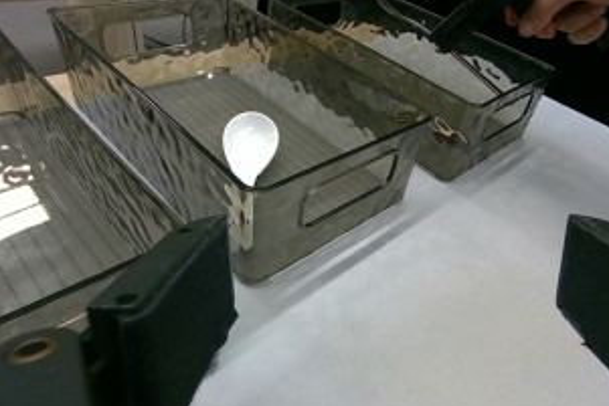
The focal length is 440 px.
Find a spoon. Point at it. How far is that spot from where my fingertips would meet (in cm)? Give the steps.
Where the fingertips would meet: at (399, 237), depth ≈ 11.4 cm
Spoon: at (249, 136), depth ≈ 34.6 cm
Ahead = object depth - fingertip depth = 34.6 - 11.4 = 23.2 cm
Right of the fingertips ≈ -9.8 cm
Down from the fingertips ≈ -6.5 cm
Distance = sqrt(ahead^2 + right^2 + down^2) = sqrt(23.2^2 + (-9.8)^2 + (-6.5)^2) = 26.0 cm
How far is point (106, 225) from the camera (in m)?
0.27
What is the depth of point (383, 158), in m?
0.29
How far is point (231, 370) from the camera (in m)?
0.22
